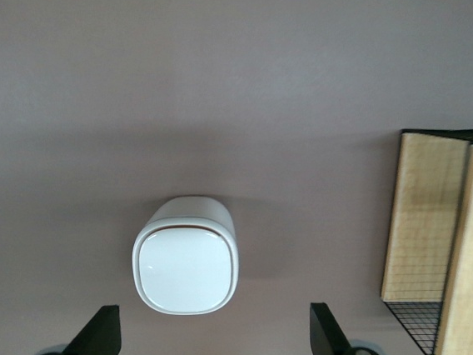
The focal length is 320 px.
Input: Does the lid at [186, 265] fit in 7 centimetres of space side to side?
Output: no
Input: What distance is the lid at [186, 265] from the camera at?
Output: Looks like 39.6 centimetres.
